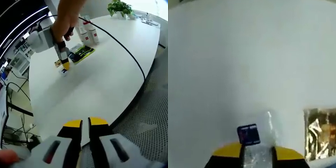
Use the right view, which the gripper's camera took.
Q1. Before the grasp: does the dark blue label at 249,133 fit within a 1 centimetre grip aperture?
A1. No.

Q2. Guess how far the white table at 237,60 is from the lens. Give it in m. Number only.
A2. 0.142

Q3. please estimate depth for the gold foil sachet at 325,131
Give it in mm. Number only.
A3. 127

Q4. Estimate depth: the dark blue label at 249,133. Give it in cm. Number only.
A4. 11.9

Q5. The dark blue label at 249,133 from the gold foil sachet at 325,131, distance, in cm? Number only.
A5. 9.1

